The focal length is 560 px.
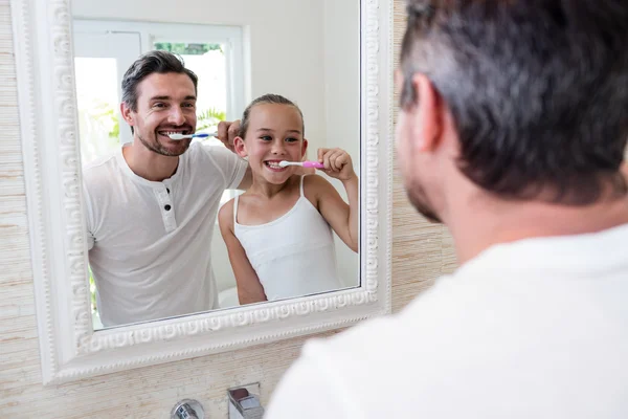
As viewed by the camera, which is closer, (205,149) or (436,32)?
(436,32)

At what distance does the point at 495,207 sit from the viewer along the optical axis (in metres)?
0.47

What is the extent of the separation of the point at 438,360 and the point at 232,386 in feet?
2.21

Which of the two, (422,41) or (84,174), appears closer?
(422,41)

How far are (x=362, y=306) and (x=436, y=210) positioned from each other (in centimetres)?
59

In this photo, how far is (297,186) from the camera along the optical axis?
1.01 m

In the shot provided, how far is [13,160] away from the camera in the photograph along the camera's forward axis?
2.59 feet

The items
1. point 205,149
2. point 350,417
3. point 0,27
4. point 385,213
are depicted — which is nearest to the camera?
point 350,417

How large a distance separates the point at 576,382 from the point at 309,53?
72cm

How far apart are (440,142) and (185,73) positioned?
0.52 m

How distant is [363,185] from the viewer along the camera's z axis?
1.05m

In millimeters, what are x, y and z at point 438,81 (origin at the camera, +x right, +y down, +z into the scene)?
(103, -106, 467)

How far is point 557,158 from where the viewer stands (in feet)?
1.42

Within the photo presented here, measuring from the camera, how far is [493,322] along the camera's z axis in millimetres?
397

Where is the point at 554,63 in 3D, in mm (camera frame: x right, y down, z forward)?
(176, -107, 414)

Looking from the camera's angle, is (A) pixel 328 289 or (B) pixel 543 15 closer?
(B) pixel 543 15

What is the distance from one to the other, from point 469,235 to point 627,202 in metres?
0.13

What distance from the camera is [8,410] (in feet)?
2.78

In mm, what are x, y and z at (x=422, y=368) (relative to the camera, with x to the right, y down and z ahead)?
(77, 113, 400)

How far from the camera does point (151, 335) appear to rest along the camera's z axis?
2.89 ft

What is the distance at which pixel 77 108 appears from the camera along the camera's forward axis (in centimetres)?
80

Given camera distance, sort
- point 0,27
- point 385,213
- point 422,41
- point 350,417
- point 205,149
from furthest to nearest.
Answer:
1. point 385,213
2. point 205,149
3. point 0,27
4. point 422,41
5. point 350,417

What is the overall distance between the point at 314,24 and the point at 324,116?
0.16 metres
